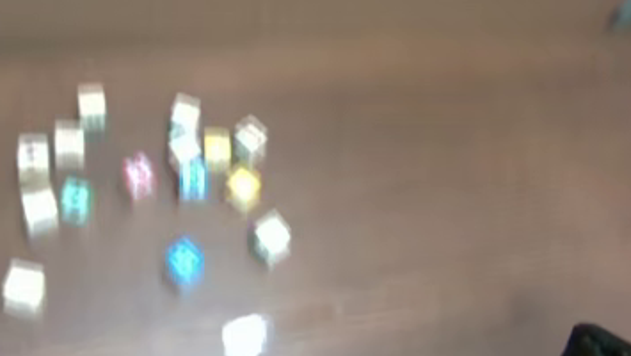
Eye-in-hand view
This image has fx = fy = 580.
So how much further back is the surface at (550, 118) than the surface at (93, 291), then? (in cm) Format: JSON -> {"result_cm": 34.4}
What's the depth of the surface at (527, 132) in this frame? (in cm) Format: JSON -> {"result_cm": 86.7}
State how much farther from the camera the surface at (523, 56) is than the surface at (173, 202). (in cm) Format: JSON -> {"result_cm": 33.3}
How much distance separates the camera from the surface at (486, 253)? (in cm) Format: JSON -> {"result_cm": 72.9}
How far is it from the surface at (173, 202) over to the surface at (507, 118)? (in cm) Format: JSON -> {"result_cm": 50.8}
